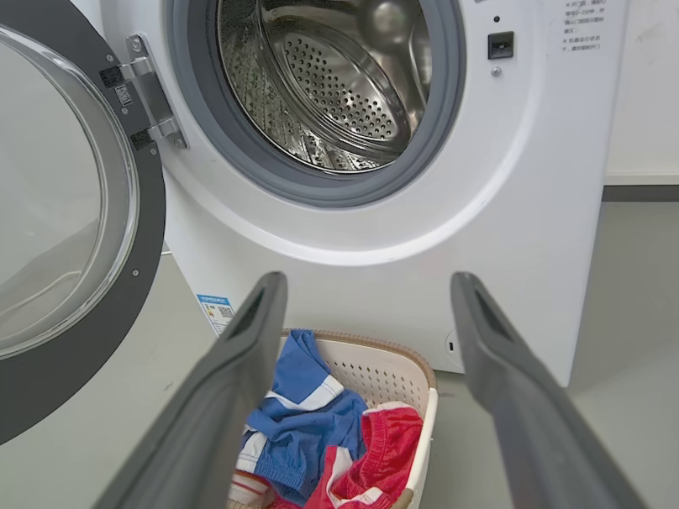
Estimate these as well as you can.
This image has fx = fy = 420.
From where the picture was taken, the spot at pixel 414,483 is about 39 cm away.
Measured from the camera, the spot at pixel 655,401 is 55 cm away.
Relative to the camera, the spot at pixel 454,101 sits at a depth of 41 cm.
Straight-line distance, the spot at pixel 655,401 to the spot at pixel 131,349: 95 cm.
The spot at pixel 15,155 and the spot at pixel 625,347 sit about 86 cm from each other.
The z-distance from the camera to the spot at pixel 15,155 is 45 cm.
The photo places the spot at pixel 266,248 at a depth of 61 cm.
